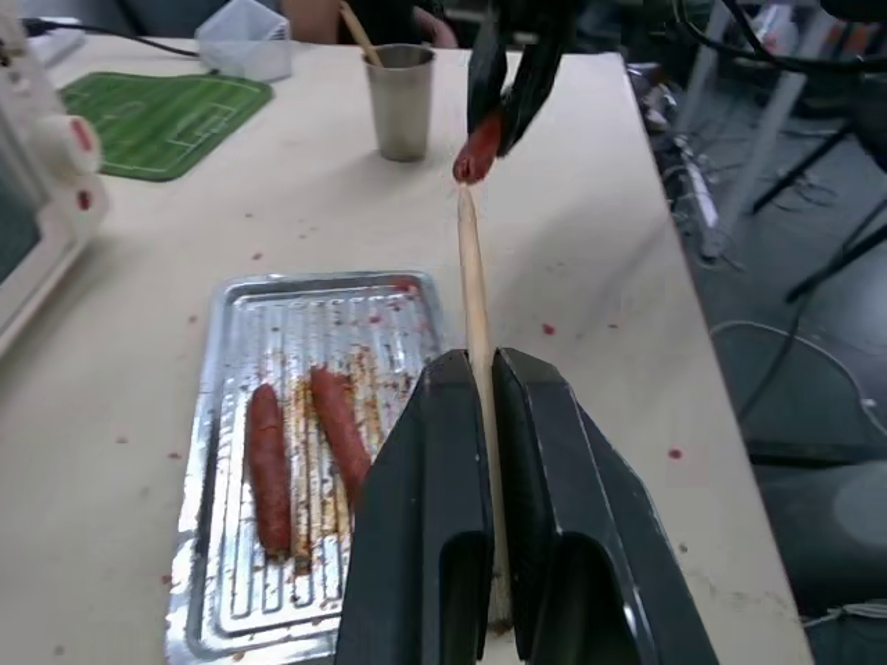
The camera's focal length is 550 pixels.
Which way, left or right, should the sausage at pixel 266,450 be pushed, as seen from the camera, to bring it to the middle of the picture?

Right

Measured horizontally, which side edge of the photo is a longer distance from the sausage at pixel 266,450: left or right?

Right

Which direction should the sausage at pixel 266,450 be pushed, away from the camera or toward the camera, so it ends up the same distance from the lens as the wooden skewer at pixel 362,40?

Away from the camera

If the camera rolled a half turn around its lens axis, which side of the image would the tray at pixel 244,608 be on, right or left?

Right

